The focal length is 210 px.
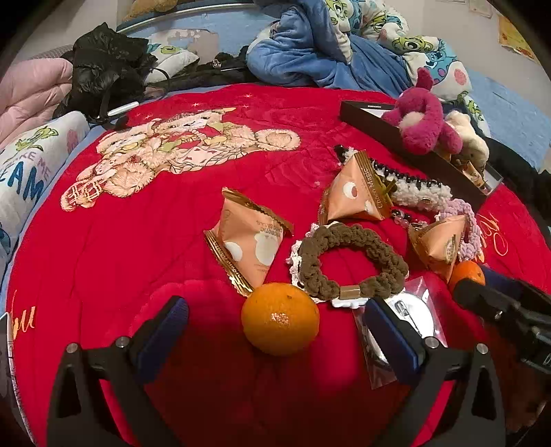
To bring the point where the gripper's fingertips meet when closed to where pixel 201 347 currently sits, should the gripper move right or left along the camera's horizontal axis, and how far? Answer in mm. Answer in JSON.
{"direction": "left", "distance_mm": 40}

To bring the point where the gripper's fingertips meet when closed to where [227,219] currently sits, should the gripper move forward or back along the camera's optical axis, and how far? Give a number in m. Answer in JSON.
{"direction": "back", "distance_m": 0.022}

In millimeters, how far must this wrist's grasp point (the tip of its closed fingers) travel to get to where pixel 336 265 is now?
44

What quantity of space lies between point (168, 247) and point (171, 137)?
0.22 meters

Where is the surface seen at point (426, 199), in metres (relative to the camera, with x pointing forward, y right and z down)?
(0.170, 0.150, -0.035)

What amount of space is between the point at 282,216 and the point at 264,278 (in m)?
0.06

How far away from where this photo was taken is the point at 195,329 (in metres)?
0.10

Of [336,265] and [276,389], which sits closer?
[276,389]

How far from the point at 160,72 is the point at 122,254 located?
1.01 meters

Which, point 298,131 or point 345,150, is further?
point 298,131

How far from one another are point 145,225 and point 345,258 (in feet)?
0.52

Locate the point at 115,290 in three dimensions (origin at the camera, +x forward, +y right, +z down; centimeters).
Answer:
(10.9, -10.9, 3.7)

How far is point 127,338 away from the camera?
62 millimetres

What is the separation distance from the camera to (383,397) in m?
0.08

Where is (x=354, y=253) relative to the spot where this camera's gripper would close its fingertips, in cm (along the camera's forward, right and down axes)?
(1.3, 5.6, -2.2)

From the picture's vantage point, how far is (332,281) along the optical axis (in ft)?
0.40

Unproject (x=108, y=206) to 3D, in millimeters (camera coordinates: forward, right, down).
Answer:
(159, -166, -29)

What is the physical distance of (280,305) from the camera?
93 millimetres

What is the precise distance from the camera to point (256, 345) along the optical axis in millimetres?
91

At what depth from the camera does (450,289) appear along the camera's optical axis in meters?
0.12

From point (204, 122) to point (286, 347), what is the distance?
1.186 ft

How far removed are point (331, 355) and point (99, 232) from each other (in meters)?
0.20

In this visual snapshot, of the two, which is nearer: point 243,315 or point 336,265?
point 243,315

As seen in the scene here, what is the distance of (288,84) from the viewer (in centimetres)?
61.6

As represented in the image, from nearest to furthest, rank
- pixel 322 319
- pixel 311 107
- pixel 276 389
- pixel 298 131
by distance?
1. pixel 276 389
2. pixel 322 319
3. pixel 298 131
4. pixel 311 107

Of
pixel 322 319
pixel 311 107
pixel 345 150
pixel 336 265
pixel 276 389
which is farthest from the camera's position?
pixel 311 107

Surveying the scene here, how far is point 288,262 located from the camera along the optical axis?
0.14 meters
